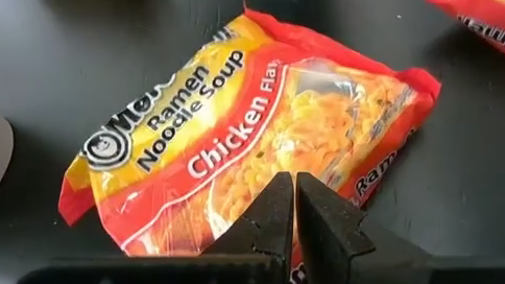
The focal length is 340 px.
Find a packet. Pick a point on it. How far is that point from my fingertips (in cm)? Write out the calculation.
Where the fingertips would meet: at (294, 186), depth ≈ 11.0 cm
Packet: at (279, 102), depth ≈ 14.0 cm
Forward = object depth − fingertip depth = 14.0 − 11.0 = 3.0 cm
Right of the fingertips ≈ -0.3 cm
Down from the fingertips ≈ -2.9 cm
Distance = √(forward² + right² + down²) = √(3.0² + (-0.3)² + (-2.9)²) = 4.2 cm
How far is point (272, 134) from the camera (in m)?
0.134
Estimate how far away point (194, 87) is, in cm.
15.5
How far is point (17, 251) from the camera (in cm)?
18.2
